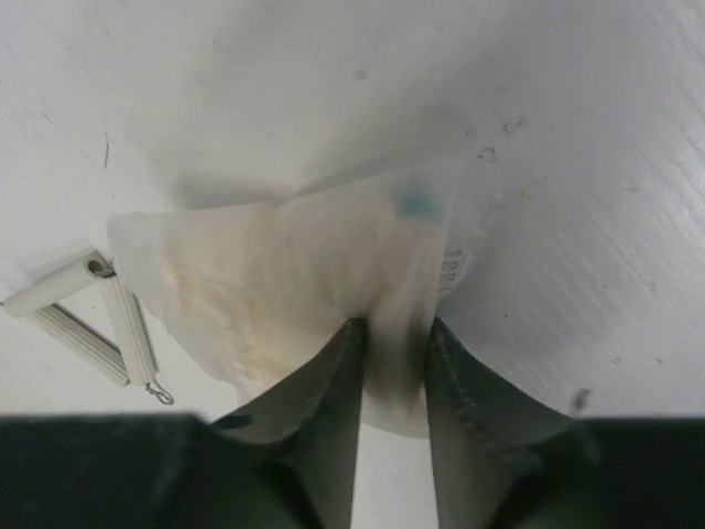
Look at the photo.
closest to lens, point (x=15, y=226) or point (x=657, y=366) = point (x=657, y=366)
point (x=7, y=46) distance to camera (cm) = 17
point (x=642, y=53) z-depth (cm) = 9
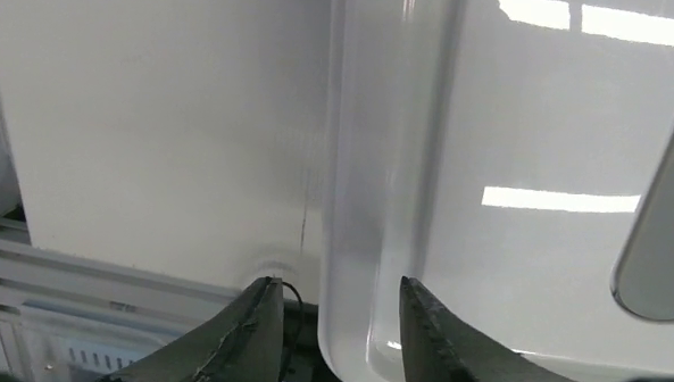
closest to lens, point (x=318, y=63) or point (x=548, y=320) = point (x=548, y=320)
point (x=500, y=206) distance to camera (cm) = 14
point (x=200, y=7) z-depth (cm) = 28
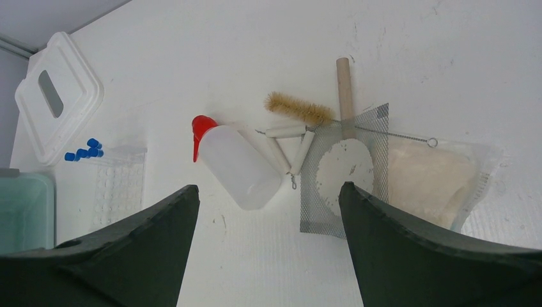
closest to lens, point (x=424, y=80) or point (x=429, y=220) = point (x=429, y=220)
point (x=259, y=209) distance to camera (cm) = 35
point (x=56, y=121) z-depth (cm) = 58
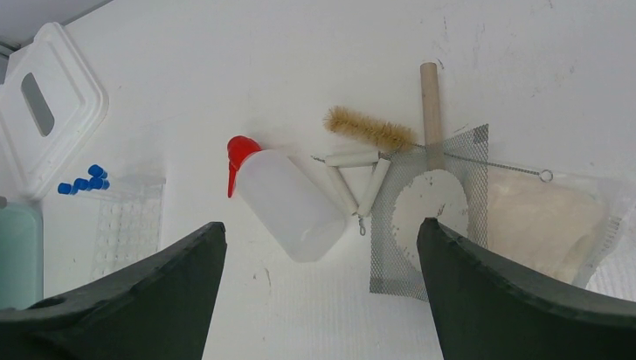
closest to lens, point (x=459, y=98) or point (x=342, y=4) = point (x=459, y=98)
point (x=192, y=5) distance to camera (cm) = 54
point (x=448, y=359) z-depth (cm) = 11
